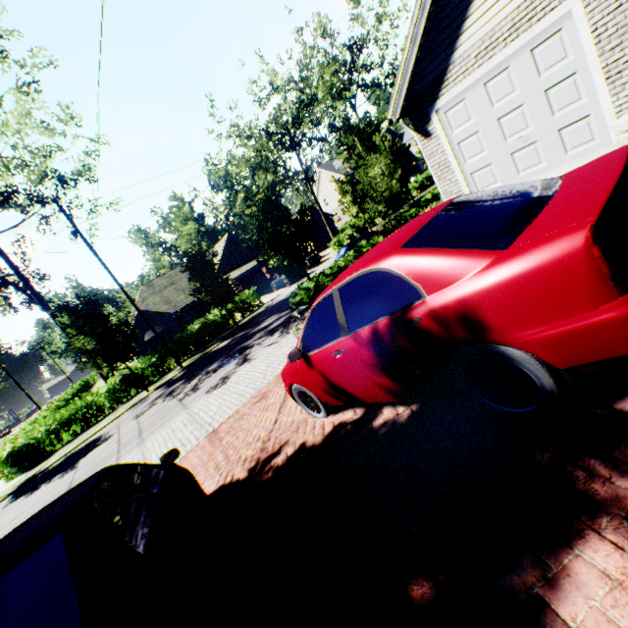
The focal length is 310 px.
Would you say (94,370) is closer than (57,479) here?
No

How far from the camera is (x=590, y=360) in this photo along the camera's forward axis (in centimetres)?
178

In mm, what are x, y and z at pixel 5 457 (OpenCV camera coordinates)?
(-17537, 8169, 17844)

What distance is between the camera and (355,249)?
13.0 meters

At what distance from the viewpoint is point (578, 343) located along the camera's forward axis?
1747 mm

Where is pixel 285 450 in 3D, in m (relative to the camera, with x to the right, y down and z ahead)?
(-0.42, 2.01, 4.60)

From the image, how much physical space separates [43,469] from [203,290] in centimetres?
1256

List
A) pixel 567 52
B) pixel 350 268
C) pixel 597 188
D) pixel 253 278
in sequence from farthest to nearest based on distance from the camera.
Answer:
pixel 253 278, pixel 567 52, pixel 350 268, pixel 597 188

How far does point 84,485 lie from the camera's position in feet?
7.69

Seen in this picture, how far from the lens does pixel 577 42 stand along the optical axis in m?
6.45

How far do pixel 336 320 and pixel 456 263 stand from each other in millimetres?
1513

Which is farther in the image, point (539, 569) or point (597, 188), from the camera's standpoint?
point (597, 188)

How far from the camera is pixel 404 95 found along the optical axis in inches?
345

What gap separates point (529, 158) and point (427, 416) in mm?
8362

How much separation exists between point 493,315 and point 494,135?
8.70 metres

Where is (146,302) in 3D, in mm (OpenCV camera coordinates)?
(-17982, -1213, 33750)

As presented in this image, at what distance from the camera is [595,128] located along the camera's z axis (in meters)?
6.96

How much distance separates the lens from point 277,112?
1081 inches

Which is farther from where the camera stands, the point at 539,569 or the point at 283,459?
the point at 283,459

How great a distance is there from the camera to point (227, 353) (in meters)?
17.3

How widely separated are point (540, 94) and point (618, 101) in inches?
58.5

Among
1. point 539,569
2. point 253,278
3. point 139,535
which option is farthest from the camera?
point 253,278

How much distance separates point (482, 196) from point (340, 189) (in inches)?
1143
